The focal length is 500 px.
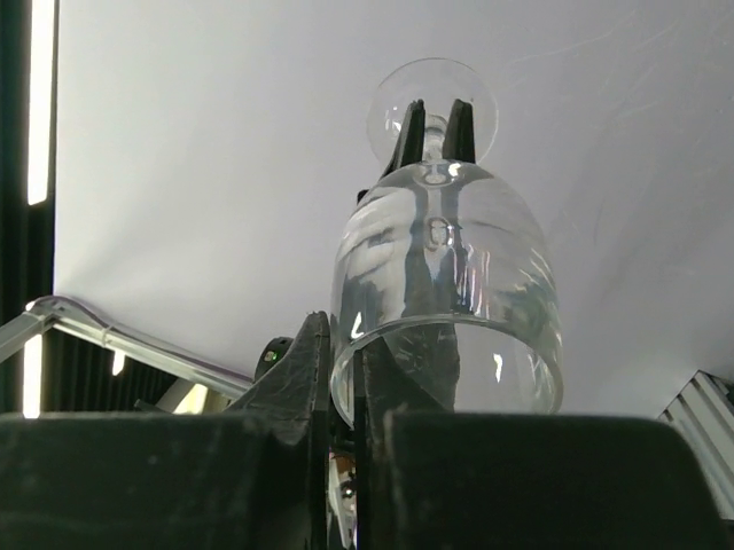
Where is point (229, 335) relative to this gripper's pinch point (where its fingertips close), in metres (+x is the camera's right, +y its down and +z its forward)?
(-0.206, 0.076, 0.613)

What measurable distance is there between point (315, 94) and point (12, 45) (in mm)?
1845

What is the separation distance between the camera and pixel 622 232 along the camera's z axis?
60.5 cm

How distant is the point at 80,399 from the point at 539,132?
3482 mm

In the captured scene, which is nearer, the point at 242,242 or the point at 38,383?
the point at 242,242

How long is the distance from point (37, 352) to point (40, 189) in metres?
0.96

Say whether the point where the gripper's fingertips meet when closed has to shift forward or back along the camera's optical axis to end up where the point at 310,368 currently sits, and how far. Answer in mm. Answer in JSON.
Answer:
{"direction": "back", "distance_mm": 47}

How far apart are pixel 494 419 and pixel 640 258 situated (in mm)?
666

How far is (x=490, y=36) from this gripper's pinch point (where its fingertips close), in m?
0.49

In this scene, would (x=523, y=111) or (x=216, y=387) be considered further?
(x=216, y=387)

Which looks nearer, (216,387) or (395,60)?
(395,60)

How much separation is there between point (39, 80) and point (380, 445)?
246.5cm

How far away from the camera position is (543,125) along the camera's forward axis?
0.57m

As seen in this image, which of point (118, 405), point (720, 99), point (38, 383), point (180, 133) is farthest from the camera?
point (118, 405)

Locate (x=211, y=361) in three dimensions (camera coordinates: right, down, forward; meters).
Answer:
(-0.250, 0.139, 0.788)

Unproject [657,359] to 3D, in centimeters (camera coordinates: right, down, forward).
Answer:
(38.9, 11.3, 67.0)

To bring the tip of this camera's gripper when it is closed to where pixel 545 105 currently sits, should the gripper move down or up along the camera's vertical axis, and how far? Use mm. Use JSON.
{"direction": "up", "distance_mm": 206}

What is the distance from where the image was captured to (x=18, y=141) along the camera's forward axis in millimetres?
1975

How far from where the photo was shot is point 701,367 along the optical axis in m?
0.66

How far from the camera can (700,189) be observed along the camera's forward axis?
0.57 metres

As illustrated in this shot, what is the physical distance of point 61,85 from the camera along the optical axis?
62.3 cm

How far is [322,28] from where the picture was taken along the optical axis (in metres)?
0.55

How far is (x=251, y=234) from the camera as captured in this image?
0.68m

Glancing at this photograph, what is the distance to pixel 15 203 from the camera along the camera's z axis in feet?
6.83

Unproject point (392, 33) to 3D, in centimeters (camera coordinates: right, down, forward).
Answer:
(2.8, -26.6, 54.7)

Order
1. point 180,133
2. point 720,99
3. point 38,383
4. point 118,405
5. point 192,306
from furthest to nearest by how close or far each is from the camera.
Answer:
point 118,405 > point 38,383 > point 192,306 > point 180,133 > point 720,99

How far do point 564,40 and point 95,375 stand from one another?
350.2 centimetres
